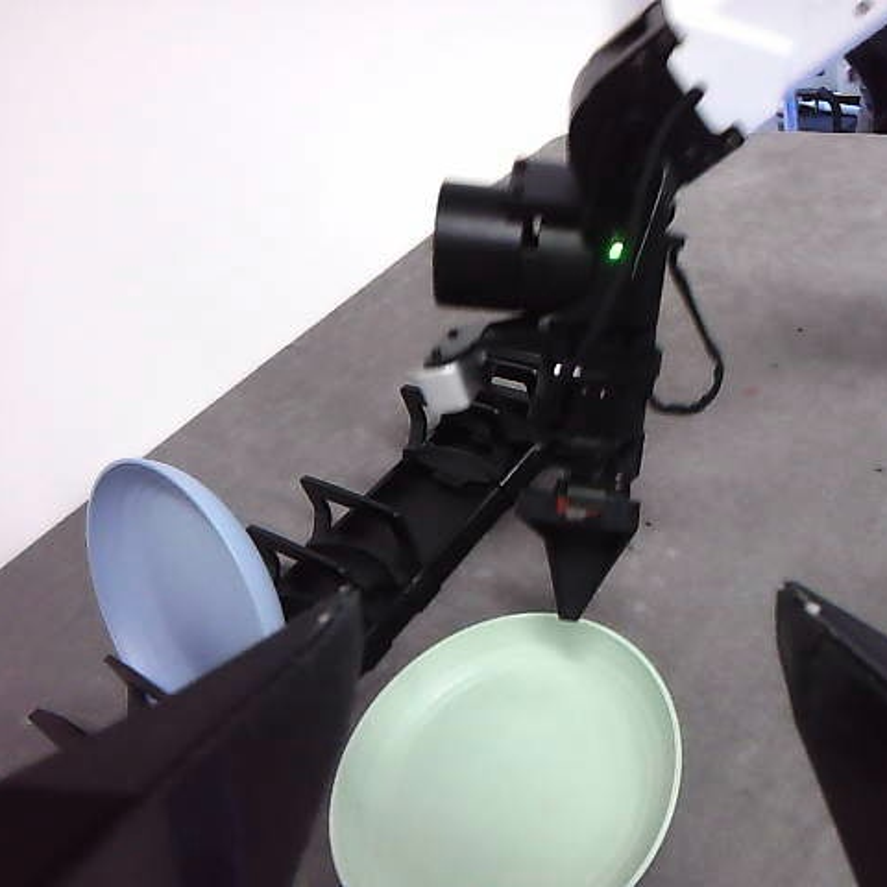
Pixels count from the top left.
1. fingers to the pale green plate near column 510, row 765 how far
Straight-line range from the fingertips to the pale green plate near column 510, row 765: 39.0 centimetres.
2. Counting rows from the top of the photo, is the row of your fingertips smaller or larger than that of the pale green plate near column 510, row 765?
The row number is smaller for the fingertips.
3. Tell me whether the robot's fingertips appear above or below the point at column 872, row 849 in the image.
The robot's fingertips appear above the point at column 872, row 849 in the image.
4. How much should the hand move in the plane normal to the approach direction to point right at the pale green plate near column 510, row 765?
To center the pale green plate near column 510, row 765 on the tool axis, the gripper moves 3.5 centimetres left and 27.3 centimetres down.
